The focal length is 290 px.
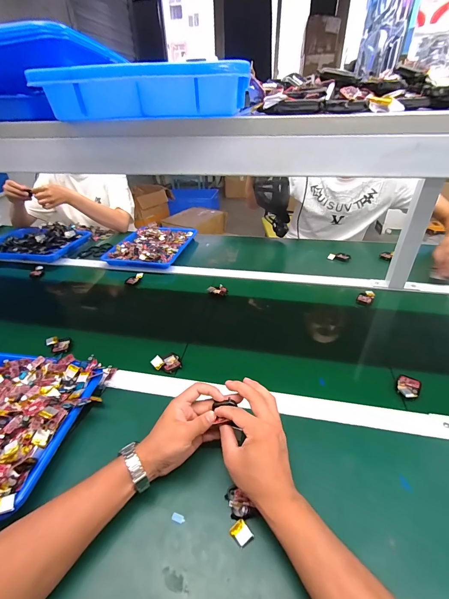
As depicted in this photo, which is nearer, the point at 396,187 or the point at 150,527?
the point at 150,527

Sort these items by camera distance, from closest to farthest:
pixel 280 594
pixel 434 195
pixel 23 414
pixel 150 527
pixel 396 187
1. pixel 280 594
2. pixel 150 527
3. pixel 23 414
4. pixel 434 195
5. pixel 396 187

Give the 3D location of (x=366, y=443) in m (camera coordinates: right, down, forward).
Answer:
(0.208, 0.212, 0.420)

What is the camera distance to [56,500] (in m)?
0.325

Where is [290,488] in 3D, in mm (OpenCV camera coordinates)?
(74, 213, 322)

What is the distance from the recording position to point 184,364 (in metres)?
0.571

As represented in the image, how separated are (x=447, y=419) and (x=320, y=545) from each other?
1.027ft

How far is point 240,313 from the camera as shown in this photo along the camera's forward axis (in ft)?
4.130

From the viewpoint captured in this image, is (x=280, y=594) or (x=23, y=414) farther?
(x=23, y=414)

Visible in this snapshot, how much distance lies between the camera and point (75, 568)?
312mm

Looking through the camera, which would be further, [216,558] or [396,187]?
[396,187]

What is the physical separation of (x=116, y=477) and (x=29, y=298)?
1.261 m

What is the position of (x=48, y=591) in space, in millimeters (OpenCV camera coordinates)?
(-181, 300, 294)

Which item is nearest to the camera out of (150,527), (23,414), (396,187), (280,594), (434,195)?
(280,594)

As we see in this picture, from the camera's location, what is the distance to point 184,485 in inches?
15.13

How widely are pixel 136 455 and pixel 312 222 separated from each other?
98.9 centimetres

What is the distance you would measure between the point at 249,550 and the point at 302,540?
8.2 centimetres

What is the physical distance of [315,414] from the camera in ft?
1.513

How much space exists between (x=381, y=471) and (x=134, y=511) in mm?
327

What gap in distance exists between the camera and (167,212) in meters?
2.567

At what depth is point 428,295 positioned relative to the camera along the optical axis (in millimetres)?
761

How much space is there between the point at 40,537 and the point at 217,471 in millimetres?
205

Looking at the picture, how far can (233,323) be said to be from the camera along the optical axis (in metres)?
1.264
